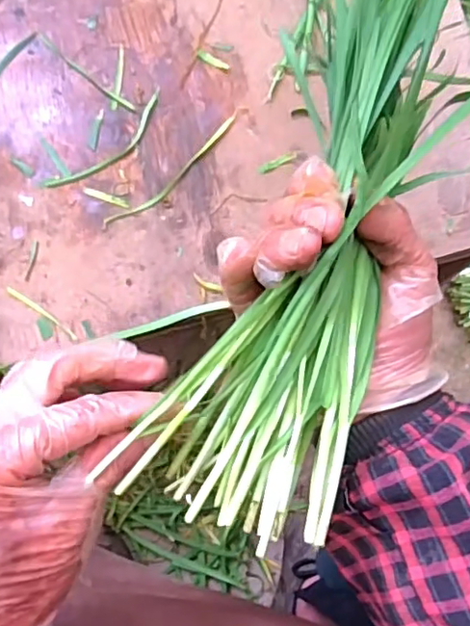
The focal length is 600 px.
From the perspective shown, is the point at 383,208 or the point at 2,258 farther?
the point at 2,258

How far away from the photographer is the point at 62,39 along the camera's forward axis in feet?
1.750

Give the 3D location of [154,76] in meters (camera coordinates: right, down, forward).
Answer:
(-0.066, -0.194, 0.530)

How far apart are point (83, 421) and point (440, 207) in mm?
377

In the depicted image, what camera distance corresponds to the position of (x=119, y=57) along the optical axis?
53.3cm

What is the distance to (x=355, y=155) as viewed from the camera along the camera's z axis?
261 mm

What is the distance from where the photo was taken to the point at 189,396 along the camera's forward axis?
0.839 feet

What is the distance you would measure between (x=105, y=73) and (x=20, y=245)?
0.161 m

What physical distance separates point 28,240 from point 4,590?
320mm

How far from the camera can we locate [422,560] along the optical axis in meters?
0.280

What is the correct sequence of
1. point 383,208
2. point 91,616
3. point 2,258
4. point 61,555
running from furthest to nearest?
point 2,258 → point 91,616 → point 383,208 → point 61,555

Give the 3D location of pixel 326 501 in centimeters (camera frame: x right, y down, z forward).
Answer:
(3.9, 8.0, 24.8)

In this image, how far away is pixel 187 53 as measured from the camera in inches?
21.07

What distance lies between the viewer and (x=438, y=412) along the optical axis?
0.993ft

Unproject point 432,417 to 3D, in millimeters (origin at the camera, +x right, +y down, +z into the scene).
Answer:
(101, 54, 300)

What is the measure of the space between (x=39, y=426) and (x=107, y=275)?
10.37 inches

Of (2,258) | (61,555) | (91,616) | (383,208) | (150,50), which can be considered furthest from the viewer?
(150,50)

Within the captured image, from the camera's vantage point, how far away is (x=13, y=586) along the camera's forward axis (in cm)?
22.8

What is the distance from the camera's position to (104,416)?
0.246m

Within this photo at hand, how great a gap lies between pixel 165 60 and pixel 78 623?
0.438 meters

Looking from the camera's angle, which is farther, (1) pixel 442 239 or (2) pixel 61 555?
(1) pixel 442 239

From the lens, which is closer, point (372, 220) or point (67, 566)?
point (67, 566)

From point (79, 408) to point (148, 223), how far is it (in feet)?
0.910
